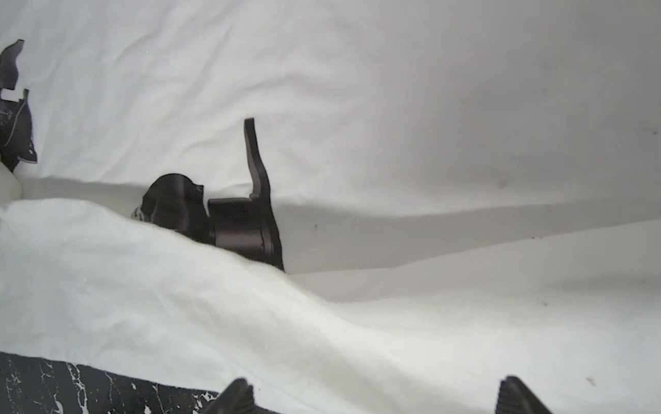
The photo places point 488,99 at a depth of 133mm.
Relative to the camera, point 257,53 sits at a depth of 177mm.
Point 479,60 appears at a camera distance of 132mm.
